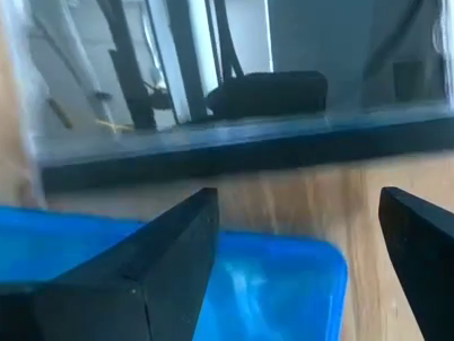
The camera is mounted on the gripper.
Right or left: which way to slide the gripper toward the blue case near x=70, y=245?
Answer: Left.
